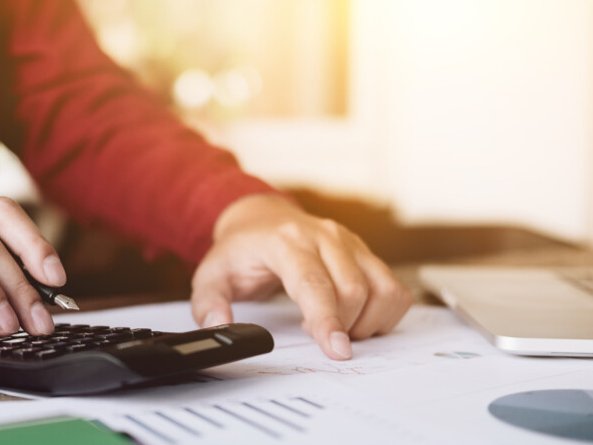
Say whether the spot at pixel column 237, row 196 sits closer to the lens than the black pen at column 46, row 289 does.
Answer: Nope.
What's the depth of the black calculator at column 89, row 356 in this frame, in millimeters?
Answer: ~450 mm.
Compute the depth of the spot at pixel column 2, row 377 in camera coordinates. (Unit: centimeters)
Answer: ~47.1 cm.
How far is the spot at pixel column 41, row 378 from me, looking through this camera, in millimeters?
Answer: ~460 mm.
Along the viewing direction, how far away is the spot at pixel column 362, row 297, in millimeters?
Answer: ~587 mm.
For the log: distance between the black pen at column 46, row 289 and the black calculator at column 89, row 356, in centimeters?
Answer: ~10.2 cm.
